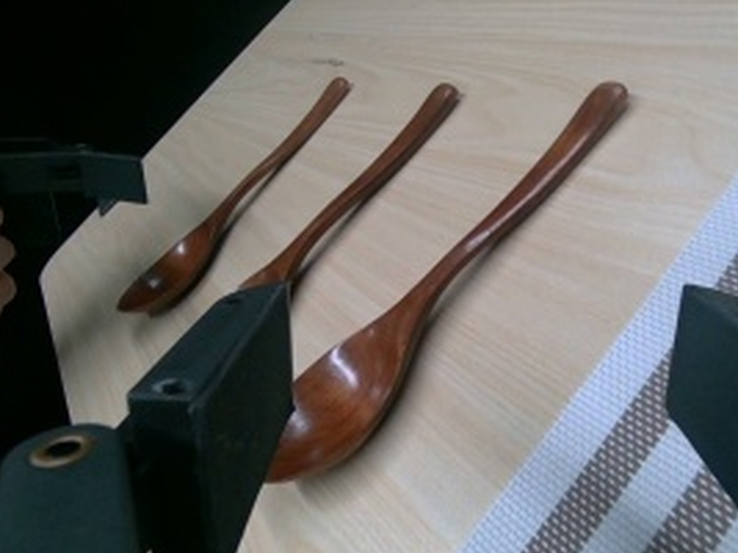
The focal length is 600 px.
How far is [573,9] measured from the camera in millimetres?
267

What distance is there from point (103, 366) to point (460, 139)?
0.763ft

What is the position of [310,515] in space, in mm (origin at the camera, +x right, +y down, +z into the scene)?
(-18, 75, 191)

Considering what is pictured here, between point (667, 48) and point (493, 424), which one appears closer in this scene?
point (493, 424)

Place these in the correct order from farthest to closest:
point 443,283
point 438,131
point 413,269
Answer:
point 438,131 > point 413,269 > point 443,283

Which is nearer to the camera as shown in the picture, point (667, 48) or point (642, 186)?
point (642, 186)

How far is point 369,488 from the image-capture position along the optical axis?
7.24 inches

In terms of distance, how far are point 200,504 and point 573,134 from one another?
18.5 cm

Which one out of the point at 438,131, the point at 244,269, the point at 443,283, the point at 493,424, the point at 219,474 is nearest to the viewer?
the point at 219,474

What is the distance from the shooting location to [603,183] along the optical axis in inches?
7.66

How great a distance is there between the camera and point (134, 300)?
0.332 m

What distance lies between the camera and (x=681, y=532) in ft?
0.405

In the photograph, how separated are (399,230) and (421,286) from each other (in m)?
0.053

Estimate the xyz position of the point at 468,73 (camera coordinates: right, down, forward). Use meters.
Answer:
(0.049, -0.100, 0.291)

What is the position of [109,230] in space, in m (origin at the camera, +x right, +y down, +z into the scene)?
(-0.201, -0.036, 0.487)

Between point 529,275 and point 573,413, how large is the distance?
5.3 centimetres

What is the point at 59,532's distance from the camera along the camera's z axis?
2.12 inches

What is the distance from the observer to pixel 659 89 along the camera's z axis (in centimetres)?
20.3

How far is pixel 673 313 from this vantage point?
0.153 meters

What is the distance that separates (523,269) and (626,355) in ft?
0.163

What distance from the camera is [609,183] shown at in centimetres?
19.3

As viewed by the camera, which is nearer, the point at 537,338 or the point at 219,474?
the point at 219,474

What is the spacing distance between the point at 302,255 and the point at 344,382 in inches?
3.32
